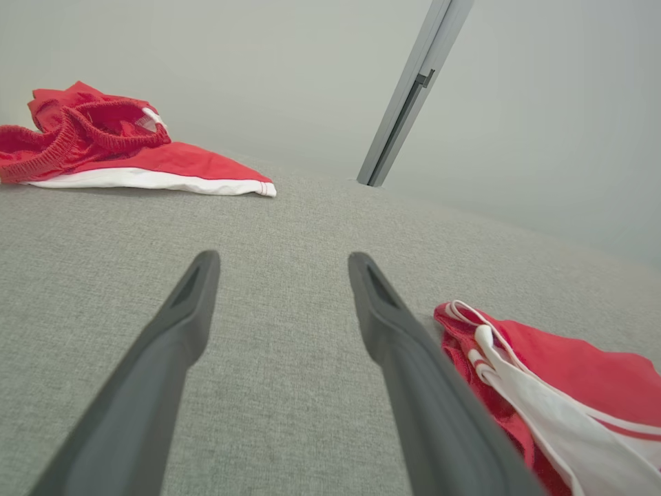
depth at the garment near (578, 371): 0.269 metres
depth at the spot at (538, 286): 0.385 metres
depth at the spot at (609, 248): 0.907 metres
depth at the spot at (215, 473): 0.160 metres
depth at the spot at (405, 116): 0.718 metres
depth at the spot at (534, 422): 0.207 metres
